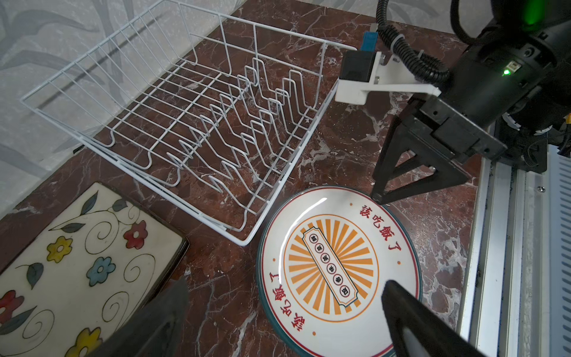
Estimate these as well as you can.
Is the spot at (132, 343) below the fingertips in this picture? yes
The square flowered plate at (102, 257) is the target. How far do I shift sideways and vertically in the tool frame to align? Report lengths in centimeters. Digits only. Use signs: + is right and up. (-25.8, -13.5)
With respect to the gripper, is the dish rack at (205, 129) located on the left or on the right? left
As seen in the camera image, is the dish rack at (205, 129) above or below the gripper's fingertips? above
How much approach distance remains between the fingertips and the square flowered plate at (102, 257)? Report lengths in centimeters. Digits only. 14.9
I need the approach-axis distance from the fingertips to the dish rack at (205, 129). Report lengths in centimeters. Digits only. 34.5
